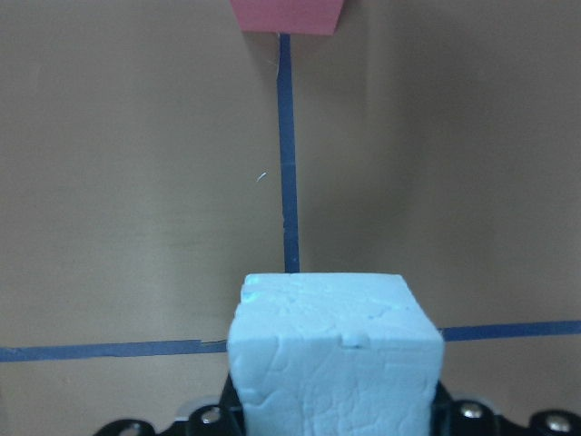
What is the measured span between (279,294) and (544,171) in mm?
225

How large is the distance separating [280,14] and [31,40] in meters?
0.160

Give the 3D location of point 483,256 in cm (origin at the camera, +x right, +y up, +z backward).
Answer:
(12.8, -2.5, -28.4)

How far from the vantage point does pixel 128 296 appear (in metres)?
0.285

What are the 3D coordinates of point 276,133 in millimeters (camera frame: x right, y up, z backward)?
(-11, 56, -273)

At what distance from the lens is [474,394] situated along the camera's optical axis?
292mm

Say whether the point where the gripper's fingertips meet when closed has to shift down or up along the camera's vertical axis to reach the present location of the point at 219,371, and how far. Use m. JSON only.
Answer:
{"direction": "down", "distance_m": 0.048}

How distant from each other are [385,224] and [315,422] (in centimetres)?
18.9

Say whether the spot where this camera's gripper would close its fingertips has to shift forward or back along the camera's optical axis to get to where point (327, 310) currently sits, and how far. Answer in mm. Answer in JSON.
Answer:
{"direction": "back", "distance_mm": 27}

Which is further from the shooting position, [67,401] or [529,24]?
[67,401]

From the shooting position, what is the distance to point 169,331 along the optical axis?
28.8 cm

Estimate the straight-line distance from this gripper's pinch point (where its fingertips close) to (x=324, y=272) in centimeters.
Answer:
12.6

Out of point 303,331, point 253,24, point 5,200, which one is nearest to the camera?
point 303,331

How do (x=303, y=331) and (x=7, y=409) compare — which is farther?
(x=7, y=409)

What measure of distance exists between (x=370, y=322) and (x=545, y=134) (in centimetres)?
22.3

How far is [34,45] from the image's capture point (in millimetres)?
265

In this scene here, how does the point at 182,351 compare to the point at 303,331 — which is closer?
the point at 303,331

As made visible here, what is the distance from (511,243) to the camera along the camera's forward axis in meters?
0.283

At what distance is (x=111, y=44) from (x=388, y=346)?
252 mm

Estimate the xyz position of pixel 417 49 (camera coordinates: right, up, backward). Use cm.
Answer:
(7.9, 10.8, -26.8)

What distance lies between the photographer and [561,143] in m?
0.276

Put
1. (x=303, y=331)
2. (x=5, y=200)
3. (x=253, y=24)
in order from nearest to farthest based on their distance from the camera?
(x=303, y=331), (x=253, y=24), (x=5, y=200)

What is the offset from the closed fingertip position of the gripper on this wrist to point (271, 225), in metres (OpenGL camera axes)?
(-0.026, 0.053, -0.120)

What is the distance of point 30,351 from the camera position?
288 mm

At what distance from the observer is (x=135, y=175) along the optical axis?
0.905ft

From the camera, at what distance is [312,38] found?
267 millimetres

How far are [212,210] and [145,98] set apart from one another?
3.27 inches
